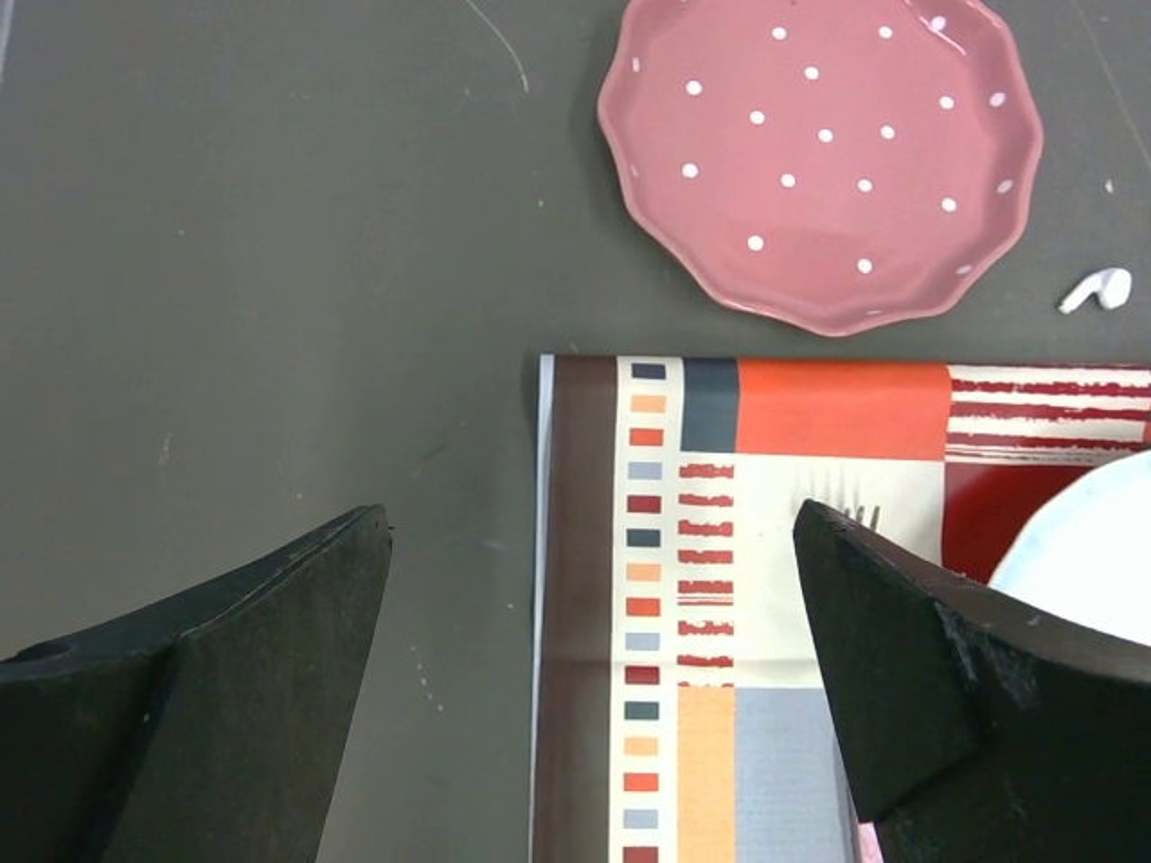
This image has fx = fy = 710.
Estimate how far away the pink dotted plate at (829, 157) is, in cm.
31.7
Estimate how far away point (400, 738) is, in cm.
28.1
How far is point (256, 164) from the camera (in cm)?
31.1
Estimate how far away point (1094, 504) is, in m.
0.273
